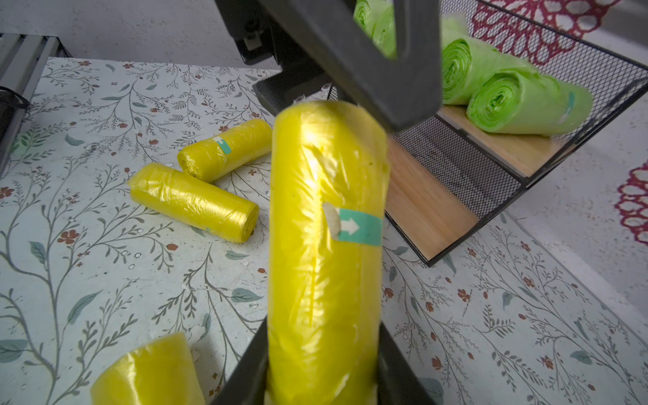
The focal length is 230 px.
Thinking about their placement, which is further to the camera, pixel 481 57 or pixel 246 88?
pixel 246 88

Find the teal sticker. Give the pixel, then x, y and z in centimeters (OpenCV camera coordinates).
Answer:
[359,228], at (1.2, 0.8, 6.7)

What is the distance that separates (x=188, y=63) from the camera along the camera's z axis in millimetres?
579

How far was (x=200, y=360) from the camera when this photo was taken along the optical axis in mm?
196

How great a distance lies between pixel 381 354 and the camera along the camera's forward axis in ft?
0.229

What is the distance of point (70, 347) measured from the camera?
182 millimetres

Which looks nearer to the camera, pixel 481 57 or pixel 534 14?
pixel 481 57

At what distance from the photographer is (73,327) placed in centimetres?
19.0

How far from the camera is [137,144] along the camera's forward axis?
1.081 feet

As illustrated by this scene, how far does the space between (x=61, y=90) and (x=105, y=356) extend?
41.0cm

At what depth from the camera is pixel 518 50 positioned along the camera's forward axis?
429mm

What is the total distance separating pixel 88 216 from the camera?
24.9 cm

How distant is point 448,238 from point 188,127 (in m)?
0.449

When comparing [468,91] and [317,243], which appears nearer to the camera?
[317,243]

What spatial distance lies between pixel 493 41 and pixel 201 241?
0.630 m

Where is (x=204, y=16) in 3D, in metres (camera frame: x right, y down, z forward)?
(-0.274, -0.397, 0.528)

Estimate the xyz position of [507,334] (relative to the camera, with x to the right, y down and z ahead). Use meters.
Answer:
(0.232, 0.159, 0.282)

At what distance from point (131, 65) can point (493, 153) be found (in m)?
0.630
